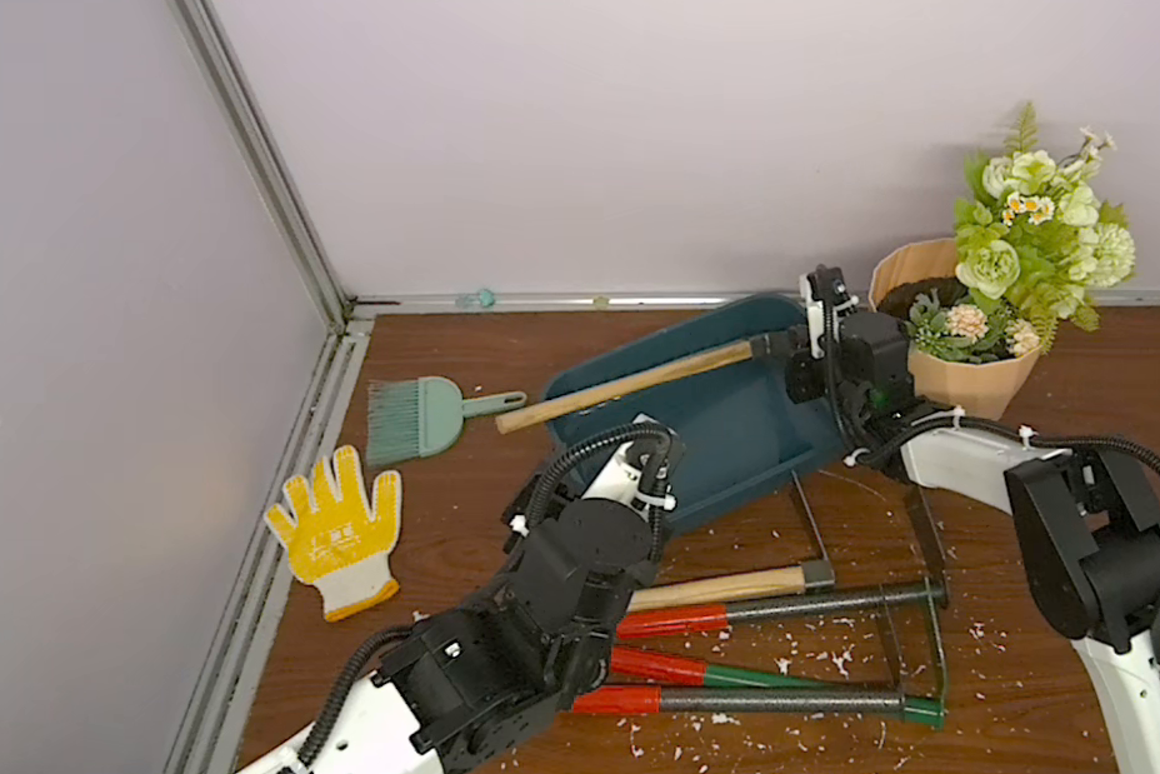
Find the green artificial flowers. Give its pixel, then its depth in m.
(1038, 254), 0.897 m
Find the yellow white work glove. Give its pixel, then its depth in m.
(341, 544), 1.004 m
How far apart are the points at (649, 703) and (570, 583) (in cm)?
39.7
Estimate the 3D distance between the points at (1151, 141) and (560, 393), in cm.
75.4
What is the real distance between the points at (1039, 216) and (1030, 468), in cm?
33.2
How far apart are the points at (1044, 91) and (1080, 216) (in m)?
0.24
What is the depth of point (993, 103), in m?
1.02
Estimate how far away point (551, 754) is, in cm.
86.2
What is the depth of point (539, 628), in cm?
52.7
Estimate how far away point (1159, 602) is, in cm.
63.3
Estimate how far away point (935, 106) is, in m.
1.02
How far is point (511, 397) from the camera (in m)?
1.13
